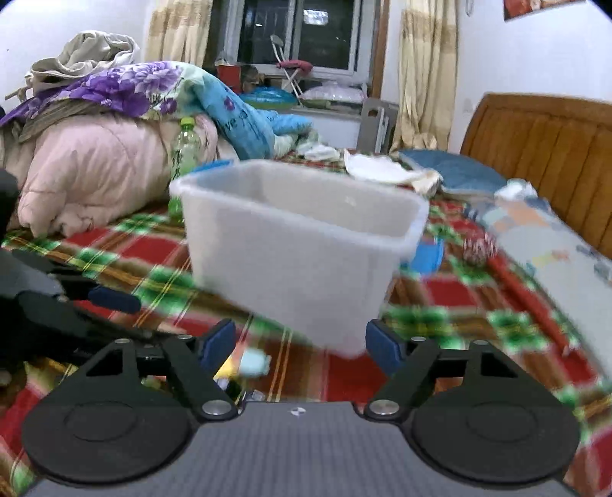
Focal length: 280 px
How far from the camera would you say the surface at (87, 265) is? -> Roughly 13.6 inches
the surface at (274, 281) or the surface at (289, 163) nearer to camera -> The surface at (274, 281)
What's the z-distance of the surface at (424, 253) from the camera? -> Roughly 10.7 inches
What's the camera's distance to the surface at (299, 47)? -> Roughly 86.3 inches
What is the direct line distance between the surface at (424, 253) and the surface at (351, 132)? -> Roughly 79.5 inches
